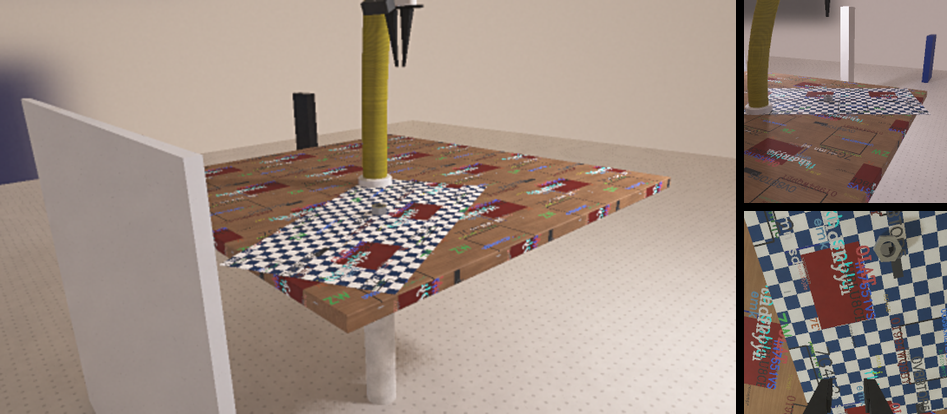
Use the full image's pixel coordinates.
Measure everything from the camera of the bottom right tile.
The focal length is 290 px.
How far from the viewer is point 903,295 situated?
427 mm

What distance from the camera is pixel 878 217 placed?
39.1 centimetres

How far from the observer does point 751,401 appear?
1.613 feet

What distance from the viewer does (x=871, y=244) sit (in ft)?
1.32

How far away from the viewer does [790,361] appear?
0.47 meters

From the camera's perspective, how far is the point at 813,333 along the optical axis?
1.469 ft

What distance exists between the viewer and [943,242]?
0.40m
